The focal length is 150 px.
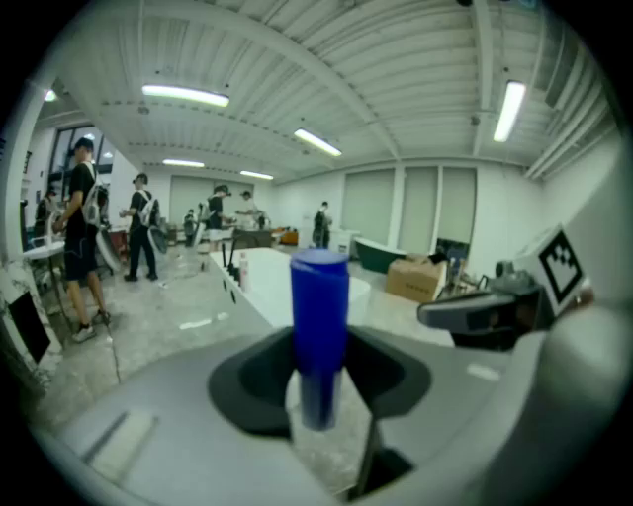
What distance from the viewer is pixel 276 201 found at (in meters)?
6.278

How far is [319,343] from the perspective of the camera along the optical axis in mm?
69

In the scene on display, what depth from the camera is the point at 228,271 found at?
0.964 m

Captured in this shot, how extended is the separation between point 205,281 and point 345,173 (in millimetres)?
4434

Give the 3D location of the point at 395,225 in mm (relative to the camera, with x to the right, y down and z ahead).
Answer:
(1898, -661, 3342)

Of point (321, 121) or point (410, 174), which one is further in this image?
point (410, 174)

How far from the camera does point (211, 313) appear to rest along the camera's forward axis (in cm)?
128.3

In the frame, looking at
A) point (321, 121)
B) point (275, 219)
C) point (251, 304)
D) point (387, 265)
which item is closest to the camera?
point (251, 304)

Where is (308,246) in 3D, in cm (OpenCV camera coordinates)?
(-30.2, -22.6, 518.3)

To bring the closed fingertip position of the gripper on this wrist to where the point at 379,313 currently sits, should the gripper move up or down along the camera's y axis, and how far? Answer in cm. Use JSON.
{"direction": "down", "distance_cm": 67.0}

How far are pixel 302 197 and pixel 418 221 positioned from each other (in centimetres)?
409.6

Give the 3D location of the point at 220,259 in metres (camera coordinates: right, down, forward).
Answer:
(-0.904, 0.060, 1.255)

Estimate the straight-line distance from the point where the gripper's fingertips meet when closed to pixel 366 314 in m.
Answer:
1.738

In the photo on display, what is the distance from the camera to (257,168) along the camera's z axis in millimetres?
4444

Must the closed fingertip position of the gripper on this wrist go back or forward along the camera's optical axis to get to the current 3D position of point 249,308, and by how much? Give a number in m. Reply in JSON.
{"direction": "forward", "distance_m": 0.558}

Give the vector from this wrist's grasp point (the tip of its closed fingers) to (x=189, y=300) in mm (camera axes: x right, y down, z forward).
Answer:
(-1495, 508, 1278)

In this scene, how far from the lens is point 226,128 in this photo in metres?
2.047

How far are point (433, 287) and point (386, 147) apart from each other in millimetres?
3147

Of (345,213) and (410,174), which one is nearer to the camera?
(410,174)

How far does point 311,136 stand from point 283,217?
14.325 feet

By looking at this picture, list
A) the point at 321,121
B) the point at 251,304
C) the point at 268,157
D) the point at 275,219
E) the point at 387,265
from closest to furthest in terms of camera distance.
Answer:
1. the point at 251,304
2. the point at 321,121
3. the point at 387,265
4. the point at 268,157
5. the point at 275,219

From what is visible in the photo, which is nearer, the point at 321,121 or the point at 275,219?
the point at 321,121

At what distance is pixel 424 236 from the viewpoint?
2990 mm

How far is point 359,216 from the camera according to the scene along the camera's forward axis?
13.416 feet

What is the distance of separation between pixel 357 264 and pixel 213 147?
503.7 centimetres

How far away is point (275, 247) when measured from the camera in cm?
497.5

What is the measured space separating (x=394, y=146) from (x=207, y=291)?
429.7 centimetres
